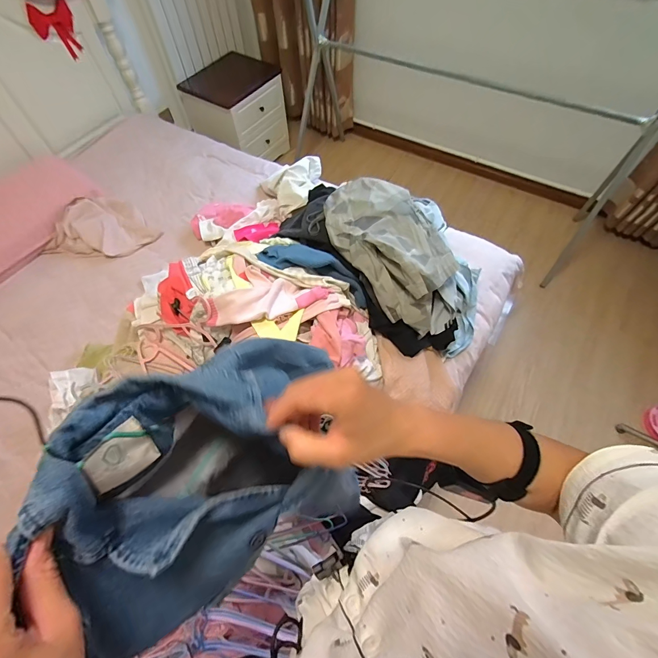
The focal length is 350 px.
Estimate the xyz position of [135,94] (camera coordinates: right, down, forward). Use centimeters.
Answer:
(-97.9, -118.8, 177.9)

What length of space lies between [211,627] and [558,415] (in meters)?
1.53

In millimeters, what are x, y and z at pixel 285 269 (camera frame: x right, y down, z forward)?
(-116, -158, 937)

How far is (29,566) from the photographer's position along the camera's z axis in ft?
0.73

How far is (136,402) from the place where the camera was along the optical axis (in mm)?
306

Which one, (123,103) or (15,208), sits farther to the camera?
(123,103)

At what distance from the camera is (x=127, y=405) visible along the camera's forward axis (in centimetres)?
30.2

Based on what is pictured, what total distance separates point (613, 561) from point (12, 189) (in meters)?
2.06

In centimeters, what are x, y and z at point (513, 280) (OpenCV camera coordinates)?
(71.3, -18.8, 136.0)

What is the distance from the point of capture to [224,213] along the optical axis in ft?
4.50

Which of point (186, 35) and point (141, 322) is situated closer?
point (141, 322)

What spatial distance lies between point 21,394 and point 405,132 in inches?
103.64

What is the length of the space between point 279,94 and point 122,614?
2.36 m

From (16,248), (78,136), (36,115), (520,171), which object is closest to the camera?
(16,248)

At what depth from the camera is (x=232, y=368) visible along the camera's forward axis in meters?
0.36

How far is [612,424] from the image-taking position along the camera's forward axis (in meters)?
1.54

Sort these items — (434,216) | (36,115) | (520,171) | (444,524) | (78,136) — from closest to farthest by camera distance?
(444,524)
(434,216)
(36,115)
(78,136)
(520,171)

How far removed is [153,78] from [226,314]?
1824 millimetres

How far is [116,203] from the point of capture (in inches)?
55.98

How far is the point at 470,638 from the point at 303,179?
1.41m

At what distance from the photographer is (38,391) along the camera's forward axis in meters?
1.12

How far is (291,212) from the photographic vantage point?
133.9 cm

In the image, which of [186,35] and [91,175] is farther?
[186,35]
